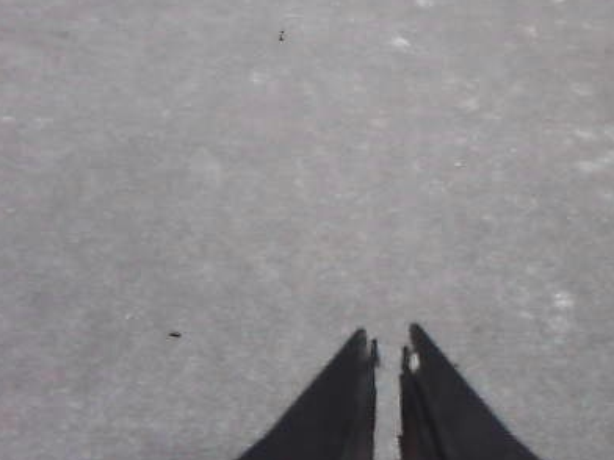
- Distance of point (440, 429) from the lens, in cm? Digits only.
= 9.0
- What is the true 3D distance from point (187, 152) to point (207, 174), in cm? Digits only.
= 2.1
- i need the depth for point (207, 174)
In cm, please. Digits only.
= 34.2
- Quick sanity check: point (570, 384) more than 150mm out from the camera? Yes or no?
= Yes
